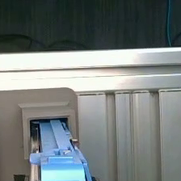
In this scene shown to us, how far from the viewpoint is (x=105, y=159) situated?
28.9 centimetres

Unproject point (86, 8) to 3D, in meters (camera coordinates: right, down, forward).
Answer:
(-0.014, -0.287, 1.111)

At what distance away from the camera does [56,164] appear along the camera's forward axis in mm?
131

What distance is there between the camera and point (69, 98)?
269 mm

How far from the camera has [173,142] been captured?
0.990 ft

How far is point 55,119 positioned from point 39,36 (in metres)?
0.897

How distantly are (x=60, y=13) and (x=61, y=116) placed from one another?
915mm

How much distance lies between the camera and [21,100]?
261 millimetres

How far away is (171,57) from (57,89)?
0.352ft

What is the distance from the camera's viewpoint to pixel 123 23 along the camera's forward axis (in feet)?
3.751

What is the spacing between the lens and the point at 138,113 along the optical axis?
11.55 inches

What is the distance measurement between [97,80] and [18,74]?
68 mm

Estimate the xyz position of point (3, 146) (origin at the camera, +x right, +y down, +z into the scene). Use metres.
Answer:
(-0.072, 0.046, 0.260)

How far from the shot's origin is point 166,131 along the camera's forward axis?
0.983 feet

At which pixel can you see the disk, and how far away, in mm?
(52, 140), 167 mm
